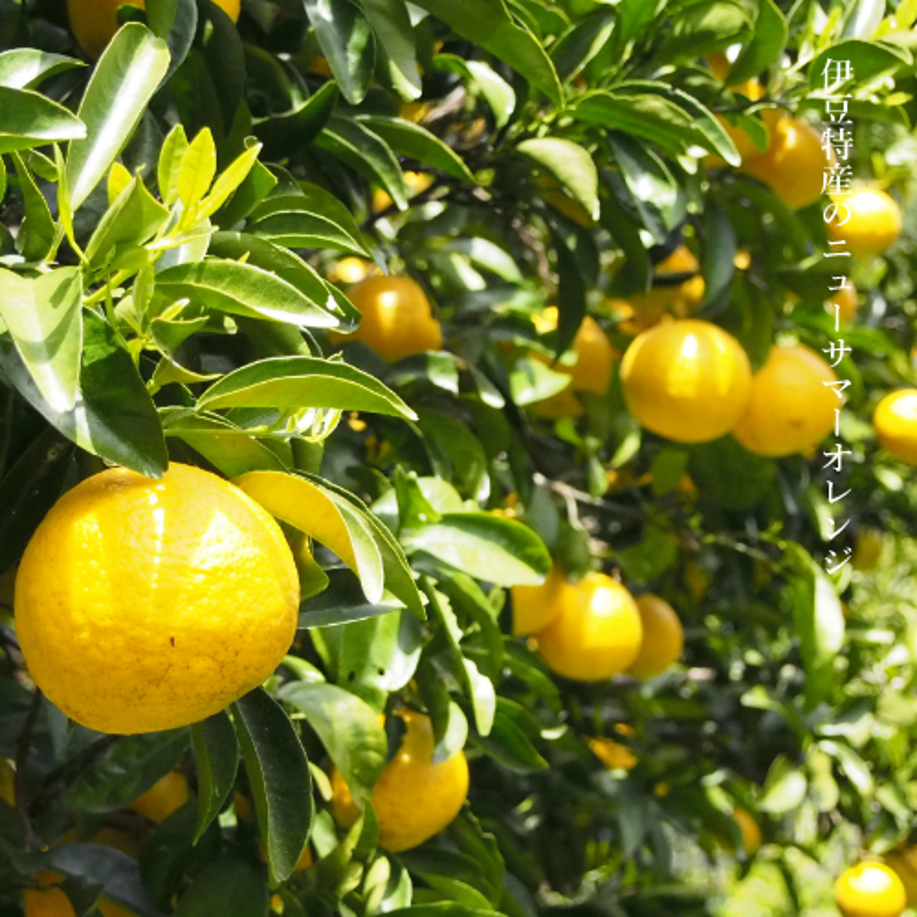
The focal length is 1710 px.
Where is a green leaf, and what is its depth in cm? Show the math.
Location: (305, 387)
Edge pixels: (211, 386), (409, 408)
Size in pixels = √((409 − 211)² + (408 − 386)²) = 199 px
Real size ≈ 5.8 cm
Distance from the camera = focal length × real size / size in pixels = 1710 × 5.8 / 199 = 49.8 cm
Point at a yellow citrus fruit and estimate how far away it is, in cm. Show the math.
Location: (153, 600)
Edge pixels: (24, 648), (288, 549)
Size in pixels = √((288 − 24)² + (648 − 549)²) = 282 px
Real size ≈ 8.0 cm
Distance from the camera = focal length × real size / size in pixels = 1710 × 8.0 / 282 = 48.5 cm
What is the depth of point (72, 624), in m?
0.479
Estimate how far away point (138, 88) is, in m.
0.528
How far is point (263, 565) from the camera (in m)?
0.493
